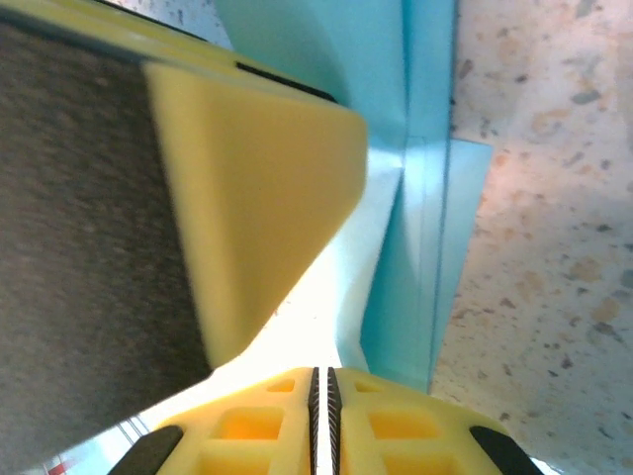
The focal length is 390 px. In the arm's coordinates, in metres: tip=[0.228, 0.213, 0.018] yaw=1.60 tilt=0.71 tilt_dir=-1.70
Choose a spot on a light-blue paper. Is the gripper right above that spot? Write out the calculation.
Light-blue paper: pixel (379, 53)
Going straight down, the gripper lands at: (352, 361)
Gap right in the picture ≈ 0.005 m
Gap up in the picture ≈ 0.072 m
Picture right, in the arm's axes = (cos(yaw), sin(yaw)) = (cos(1.60), sin(1.60)) = (-0.029, 1.000)
Picture up, in the arm's axes = (-sin(yaw), cos(yaw)) = (-1.000, -0.029)
Move = gap right × picture right + gap up × picture up = 0.005 × (-0.029, 1.000) + 0.072 × (-1.000, -0.029) = (-0.072, 0.003) m
Goal = tip + move = (0.228, 0.213) + (-0.072, 0.003) = (0.156, 0.216) m
Distance to move = √((-0.072)² + 0.003²) = 0.072 m
Lined up (within 0.02 m)? 0.072 ≥ 0.02, so no
